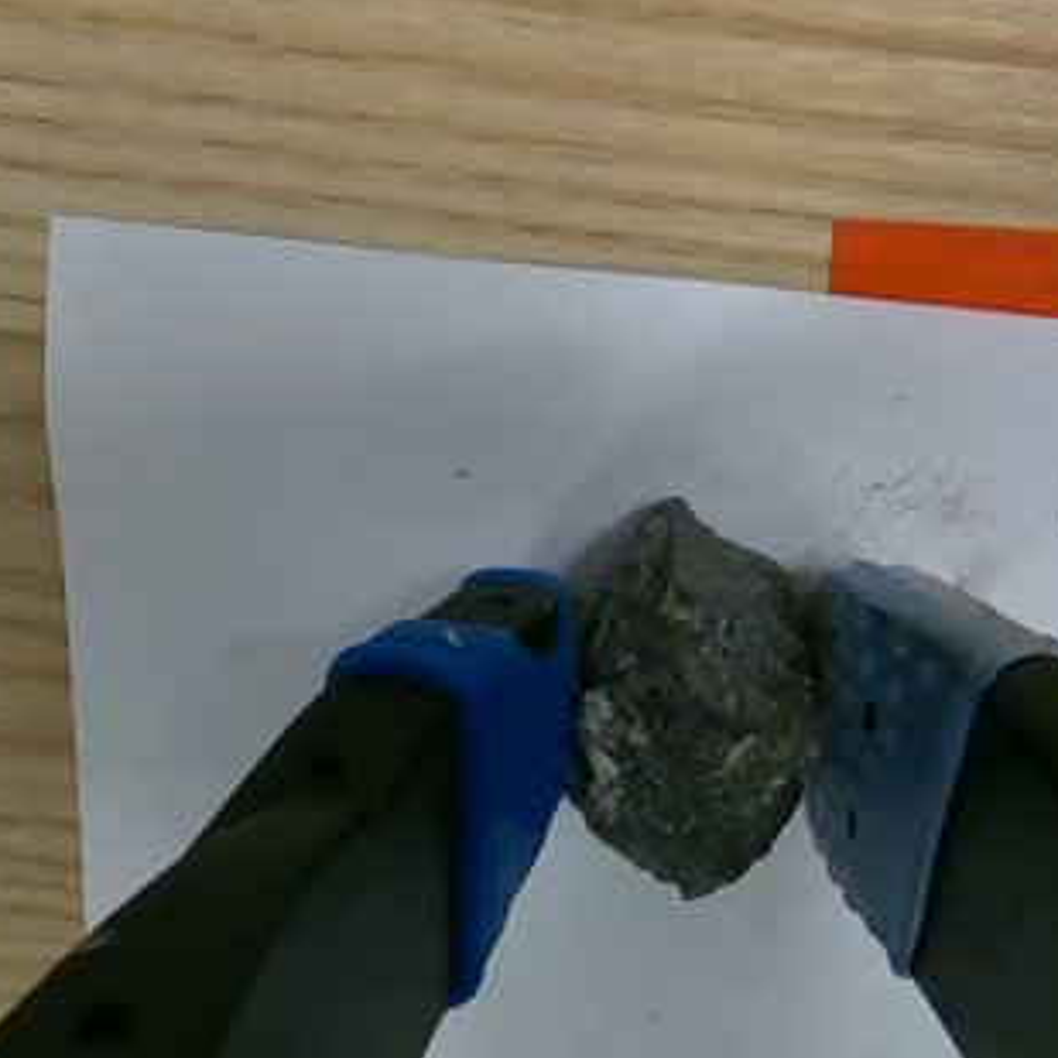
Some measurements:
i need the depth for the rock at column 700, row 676 The rock at column 700, row 676 sits about 12.3cm away.
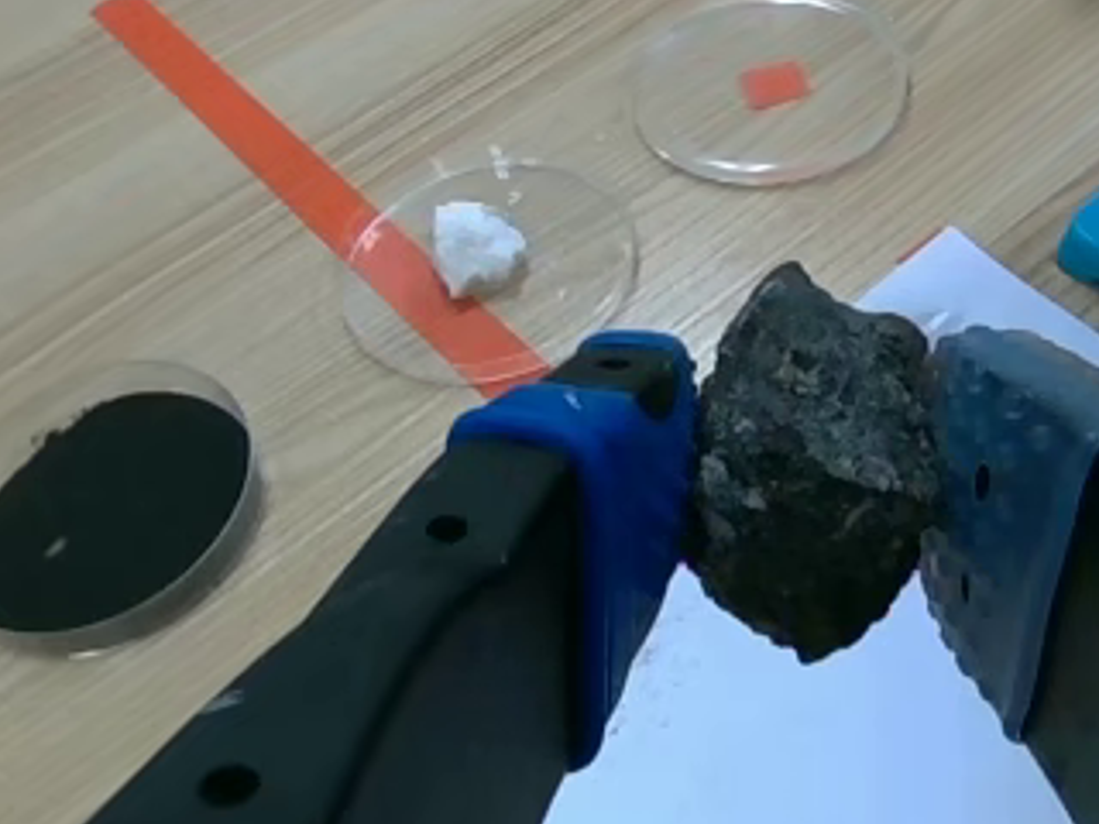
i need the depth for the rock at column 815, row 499 The rock at column 815, row 499 sits about 13.8cm away.
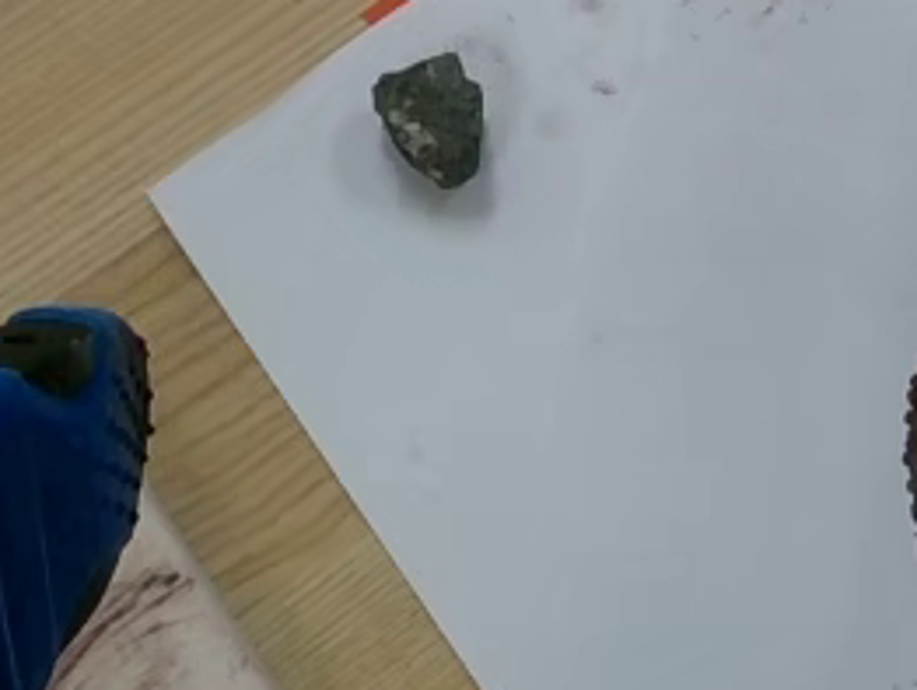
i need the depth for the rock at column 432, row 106 The rock at column 432, row 106 sits about 27.1cm away.
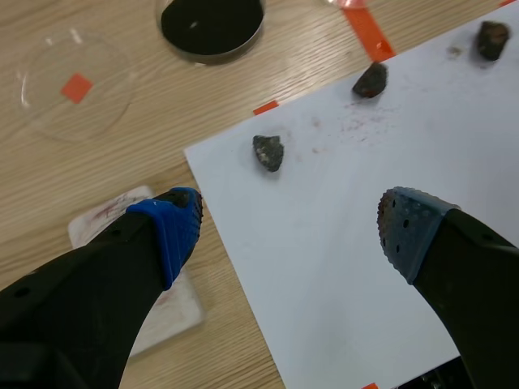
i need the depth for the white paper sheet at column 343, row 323 The white paper sheet at column 343, row 323 sits about 21.7cm away.
